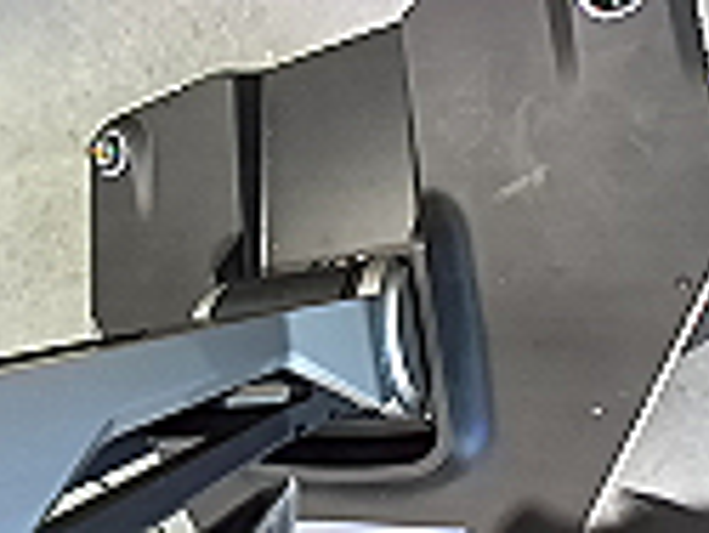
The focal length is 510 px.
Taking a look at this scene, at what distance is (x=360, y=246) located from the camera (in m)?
0.494

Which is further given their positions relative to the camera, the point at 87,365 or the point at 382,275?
the point at 382,275

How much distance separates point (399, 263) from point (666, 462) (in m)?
0.483

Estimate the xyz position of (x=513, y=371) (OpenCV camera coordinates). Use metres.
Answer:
(0.119, 0.079, 0.378)

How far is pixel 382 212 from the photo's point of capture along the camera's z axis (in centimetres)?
48.5

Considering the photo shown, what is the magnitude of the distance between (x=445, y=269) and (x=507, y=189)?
0.080 meters

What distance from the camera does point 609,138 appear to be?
0.372 metres

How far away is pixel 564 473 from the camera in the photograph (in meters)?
0.357

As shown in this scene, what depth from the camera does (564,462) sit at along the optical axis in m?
0.358

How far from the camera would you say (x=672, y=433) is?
0.603 metres

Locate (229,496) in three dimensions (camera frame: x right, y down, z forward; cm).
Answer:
(-11.7, 21.8, 49.4)

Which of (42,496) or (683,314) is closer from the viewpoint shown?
(42,496)

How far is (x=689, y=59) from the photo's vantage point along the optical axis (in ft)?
1.153

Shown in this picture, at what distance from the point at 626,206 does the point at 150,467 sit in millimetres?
342

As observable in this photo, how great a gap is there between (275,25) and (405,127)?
45.1 centimetres

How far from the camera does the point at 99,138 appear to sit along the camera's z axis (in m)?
0.608

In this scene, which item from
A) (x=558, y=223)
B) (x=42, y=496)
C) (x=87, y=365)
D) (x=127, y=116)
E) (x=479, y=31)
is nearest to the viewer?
(x=42, y=496)

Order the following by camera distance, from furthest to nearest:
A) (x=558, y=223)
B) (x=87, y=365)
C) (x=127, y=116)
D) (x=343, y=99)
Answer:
(x=127, y=116)
(x=343, y=99)
(x=558, y=223)
(x=87, y=365)

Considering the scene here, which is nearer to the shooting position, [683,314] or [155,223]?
[683,314]

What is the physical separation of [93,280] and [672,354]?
23.59 inches

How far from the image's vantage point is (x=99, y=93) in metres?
0.993

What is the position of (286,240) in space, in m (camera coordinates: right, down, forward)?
(-0.070, -0.027, 0.539)

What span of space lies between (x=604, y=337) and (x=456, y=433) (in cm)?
12.8
